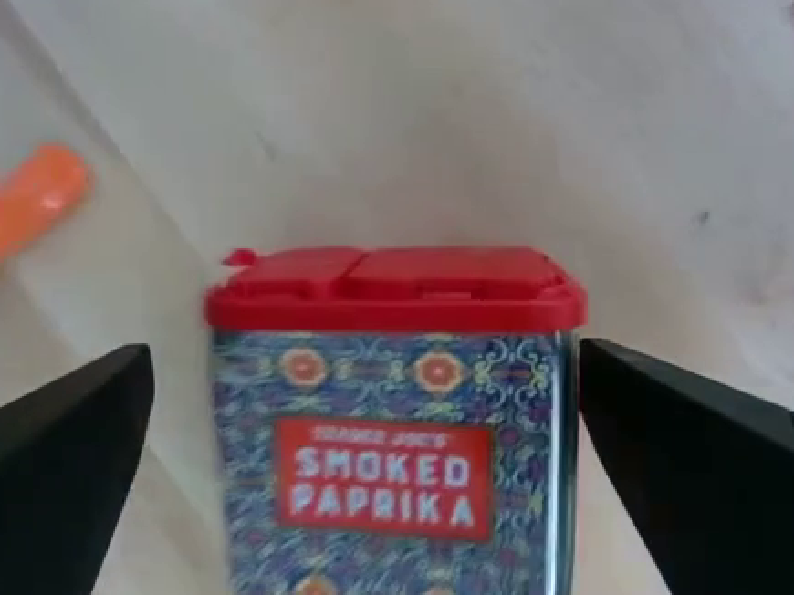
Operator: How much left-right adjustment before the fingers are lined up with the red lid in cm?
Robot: 0.3 right
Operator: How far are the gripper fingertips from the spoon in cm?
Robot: 9.9
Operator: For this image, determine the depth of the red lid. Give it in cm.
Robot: 9.4
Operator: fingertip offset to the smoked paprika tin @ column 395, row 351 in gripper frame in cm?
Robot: 0.1 right; 1.2 up; 1.3 back
